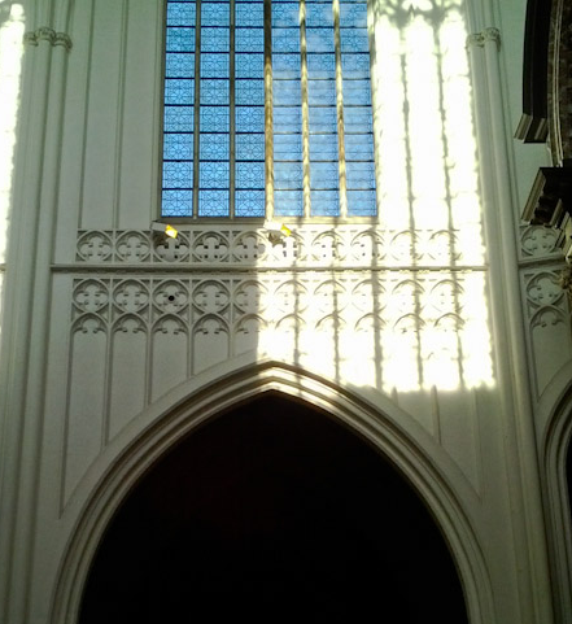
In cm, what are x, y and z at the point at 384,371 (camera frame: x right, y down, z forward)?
(91, 55, 1245)

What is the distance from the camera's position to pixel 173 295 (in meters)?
12.7

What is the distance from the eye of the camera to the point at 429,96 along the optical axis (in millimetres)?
13651

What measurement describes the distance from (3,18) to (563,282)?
6740mm

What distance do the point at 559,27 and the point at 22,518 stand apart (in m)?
6.21

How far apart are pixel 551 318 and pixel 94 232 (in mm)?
4408

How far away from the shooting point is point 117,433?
12.1 meters

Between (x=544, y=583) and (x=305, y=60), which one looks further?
(x=305, y=60)

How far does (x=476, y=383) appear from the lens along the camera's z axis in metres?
12.4

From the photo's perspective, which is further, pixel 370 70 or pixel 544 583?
pixel 370 70

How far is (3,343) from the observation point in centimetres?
1232

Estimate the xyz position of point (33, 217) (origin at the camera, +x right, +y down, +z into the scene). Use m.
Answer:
(-2.44, -0.91, 12.79)

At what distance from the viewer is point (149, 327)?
12514mm

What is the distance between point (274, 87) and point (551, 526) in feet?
17.9

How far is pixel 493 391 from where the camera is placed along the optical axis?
12321mm

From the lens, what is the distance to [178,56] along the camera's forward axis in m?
14.1

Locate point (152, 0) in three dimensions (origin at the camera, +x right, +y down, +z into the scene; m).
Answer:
(-1.43, -3.34, 14.20)

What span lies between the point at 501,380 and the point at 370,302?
1.43 metres

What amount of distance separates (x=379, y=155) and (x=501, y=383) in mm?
2749

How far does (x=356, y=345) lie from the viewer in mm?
12553
